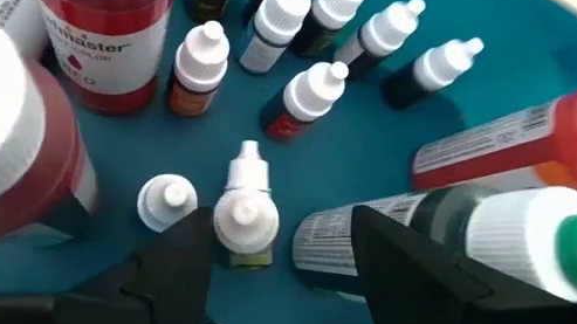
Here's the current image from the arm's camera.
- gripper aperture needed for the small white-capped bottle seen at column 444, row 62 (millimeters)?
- To grasp the small white-capped bottle seen at column 444, row 62, the gripper must open about 17 millimeters.
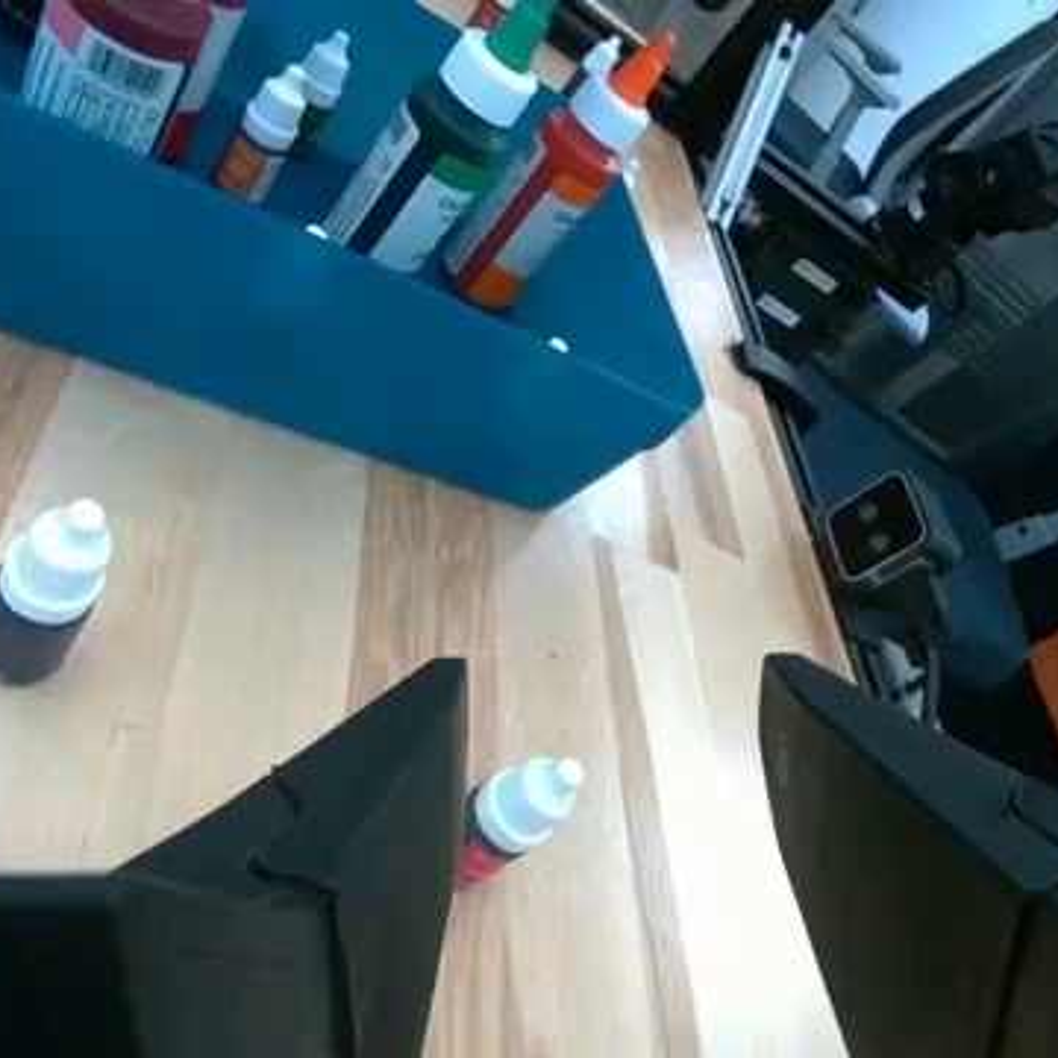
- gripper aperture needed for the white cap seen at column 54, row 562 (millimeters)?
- To grasp the white cap seen at column 54, row 562, the gripper must open about 17 millimeters.
